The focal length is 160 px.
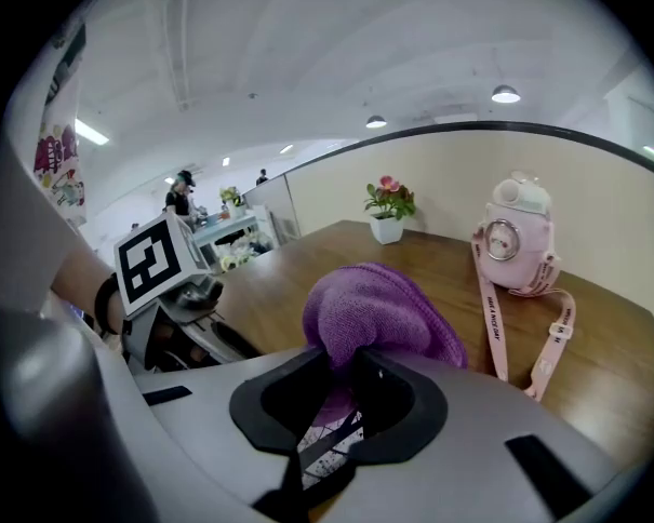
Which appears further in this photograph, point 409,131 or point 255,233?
point 255,233

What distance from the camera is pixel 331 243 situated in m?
0.47

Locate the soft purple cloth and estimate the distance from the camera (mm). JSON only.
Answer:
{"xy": [376, 308], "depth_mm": 93}

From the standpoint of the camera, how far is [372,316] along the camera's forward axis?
3.62 inches

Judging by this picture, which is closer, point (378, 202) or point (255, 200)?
point (378, 202)

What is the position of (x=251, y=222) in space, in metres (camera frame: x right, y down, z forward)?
(-0.684, -0.355, 1.399)

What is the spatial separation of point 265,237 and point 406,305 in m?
1.26

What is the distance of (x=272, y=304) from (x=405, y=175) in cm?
44.4

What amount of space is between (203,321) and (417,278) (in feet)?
0.98

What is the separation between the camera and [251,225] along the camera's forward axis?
1415 millimetres

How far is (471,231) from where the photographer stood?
11.68 inches

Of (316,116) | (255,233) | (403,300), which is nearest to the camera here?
(403,300)

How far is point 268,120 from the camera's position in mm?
3746

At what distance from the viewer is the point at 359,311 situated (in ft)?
0.31

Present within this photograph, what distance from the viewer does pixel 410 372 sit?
61 millimetres

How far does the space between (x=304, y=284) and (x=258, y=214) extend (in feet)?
3.63

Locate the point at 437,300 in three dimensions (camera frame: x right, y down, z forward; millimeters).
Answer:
(158, 57, 202)

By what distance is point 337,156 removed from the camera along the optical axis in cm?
54.8
